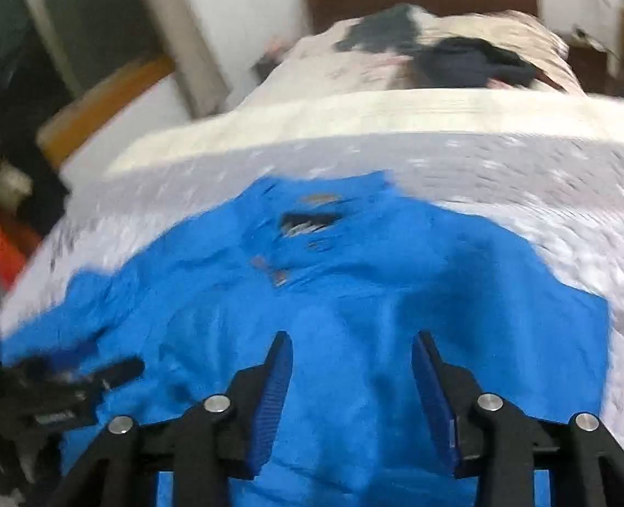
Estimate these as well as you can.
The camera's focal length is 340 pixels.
The depth at the spot at pixel [203, 365] is twenty-five centimetres.
The distance between the lens and the spot at pixel [146, 295] is thirty-six centimetres.
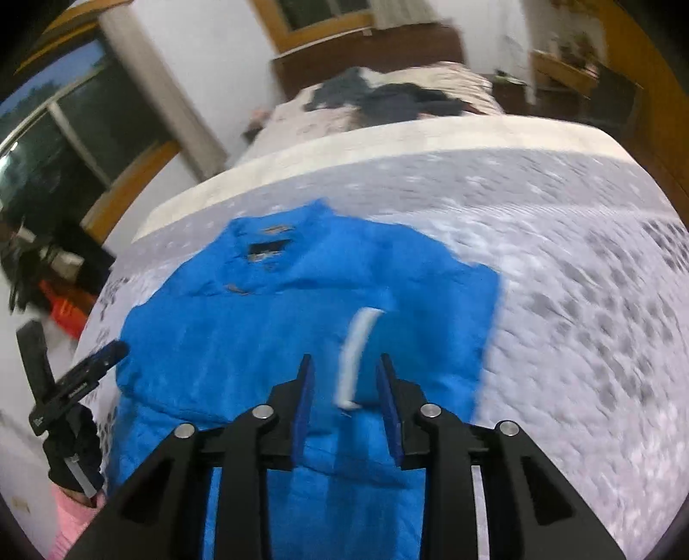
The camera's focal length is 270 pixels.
The depth at the spot at pixel [333, 130] is one hundred thirty-eight centimetres.
The distance between the lens and the spot at pixel [172, 249] is forty-nine centimetres.
